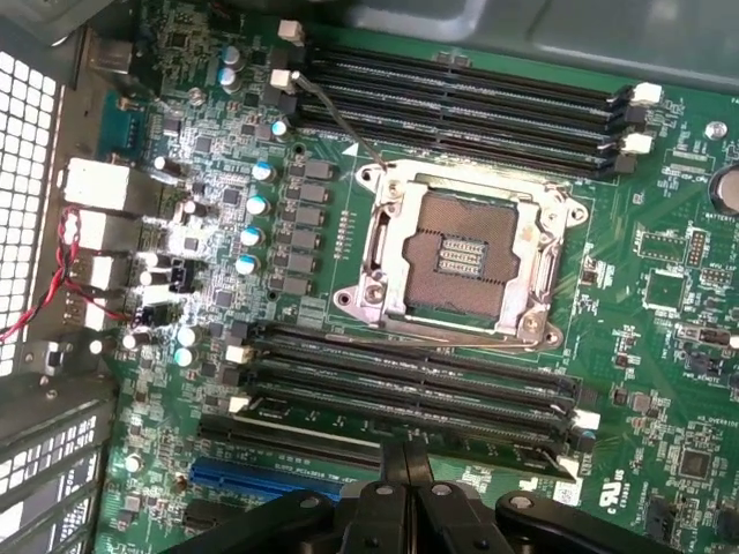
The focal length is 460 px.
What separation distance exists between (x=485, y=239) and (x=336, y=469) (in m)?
0.12

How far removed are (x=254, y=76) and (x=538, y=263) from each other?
152 millimetres

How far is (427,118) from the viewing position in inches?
7.78

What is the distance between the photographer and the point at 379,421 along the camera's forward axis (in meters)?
0.20

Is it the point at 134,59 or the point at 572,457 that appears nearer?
the point at 134,59

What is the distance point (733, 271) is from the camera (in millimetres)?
199

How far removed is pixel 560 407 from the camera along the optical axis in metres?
0.19

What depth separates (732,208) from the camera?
19.3cm

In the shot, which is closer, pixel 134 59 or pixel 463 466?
pixel 134 59

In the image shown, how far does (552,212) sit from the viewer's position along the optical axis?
0.20m

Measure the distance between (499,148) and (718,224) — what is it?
104mm

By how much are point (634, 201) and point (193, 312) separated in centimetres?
20.5

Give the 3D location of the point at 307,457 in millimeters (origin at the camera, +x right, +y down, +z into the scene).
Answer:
(-27, 77, 198)

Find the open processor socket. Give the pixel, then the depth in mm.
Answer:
(455, 253), 203 mm

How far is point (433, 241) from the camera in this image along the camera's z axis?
0.20m

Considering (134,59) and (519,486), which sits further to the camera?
(519,486)

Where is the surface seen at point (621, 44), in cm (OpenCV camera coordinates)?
(10.2, -9.5, 18.0)

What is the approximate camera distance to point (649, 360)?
20.2 centimetres
